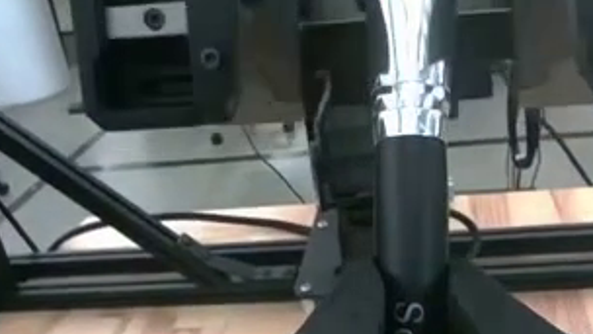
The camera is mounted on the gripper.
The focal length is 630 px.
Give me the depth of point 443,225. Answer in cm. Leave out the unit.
9.7

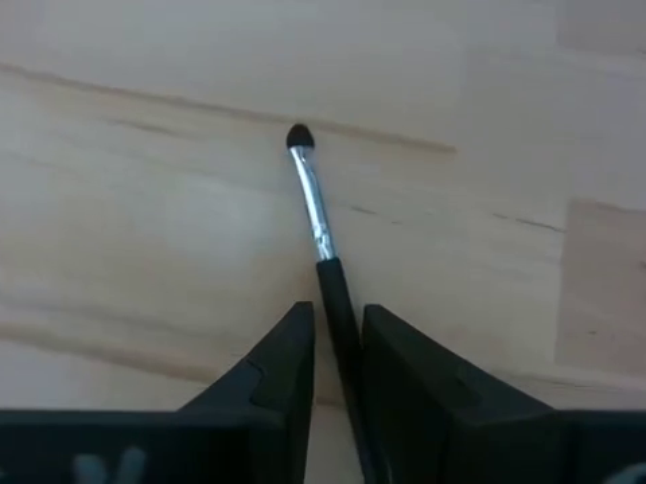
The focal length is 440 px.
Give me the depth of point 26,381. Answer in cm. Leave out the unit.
10.3

